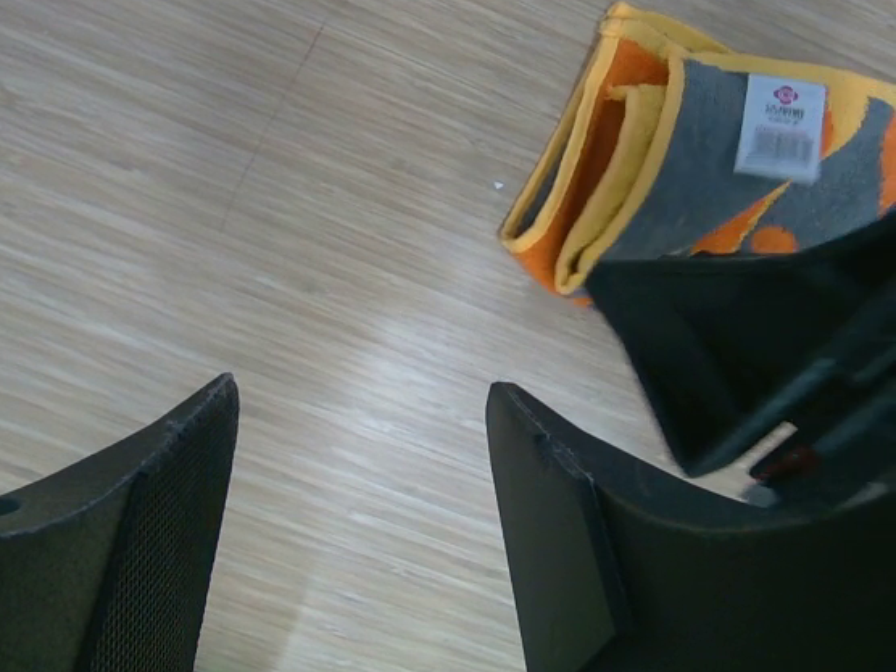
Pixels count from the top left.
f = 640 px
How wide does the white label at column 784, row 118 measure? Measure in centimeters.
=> 3.1cm
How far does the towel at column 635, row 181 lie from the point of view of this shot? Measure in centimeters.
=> 25.7cm
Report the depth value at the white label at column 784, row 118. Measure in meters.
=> 0.258m
